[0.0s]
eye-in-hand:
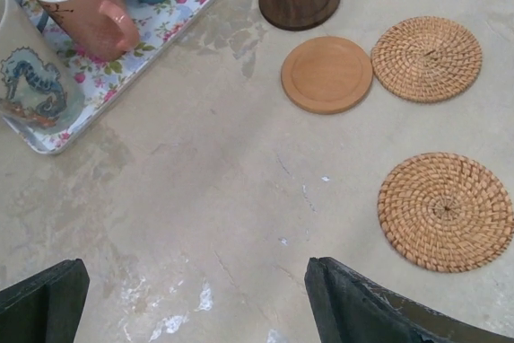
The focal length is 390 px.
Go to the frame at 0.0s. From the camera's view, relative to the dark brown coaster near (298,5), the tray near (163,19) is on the left.
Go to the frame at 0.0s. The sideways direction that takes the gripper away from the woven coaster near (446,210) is left.
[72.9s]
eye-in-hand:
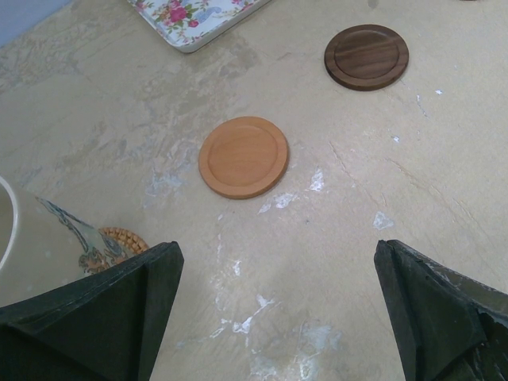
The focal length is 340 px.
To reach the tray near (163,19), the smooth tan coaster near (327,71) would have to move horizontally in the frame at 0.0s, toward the left.
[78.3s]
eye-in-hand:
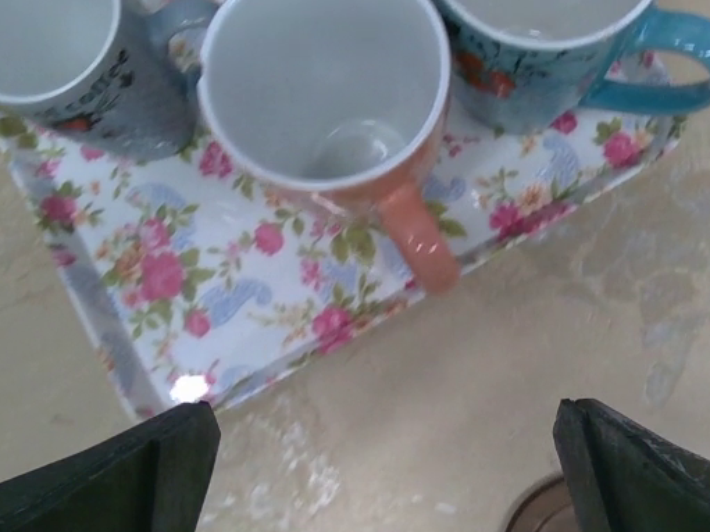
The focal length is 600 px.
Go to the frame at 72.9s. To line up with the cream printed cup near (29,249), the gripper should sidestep left.
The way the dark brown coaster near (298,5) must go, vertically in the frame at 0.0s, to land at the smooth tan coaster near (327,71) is down.
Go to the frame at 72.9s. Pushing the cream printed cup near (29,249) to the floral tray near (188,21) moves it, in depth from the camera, farther
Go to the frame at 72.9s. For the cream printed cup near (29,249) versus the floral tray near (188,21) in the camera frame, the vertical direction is down.
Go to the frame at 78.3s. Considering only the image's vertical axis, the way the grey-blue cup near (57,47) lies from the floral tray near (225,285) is up.
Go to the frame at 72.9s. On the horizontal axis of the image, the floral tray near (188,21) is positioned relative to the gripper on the left.
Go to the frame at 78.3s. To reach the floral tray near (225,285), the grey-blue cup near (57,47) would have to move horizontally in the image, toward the right.
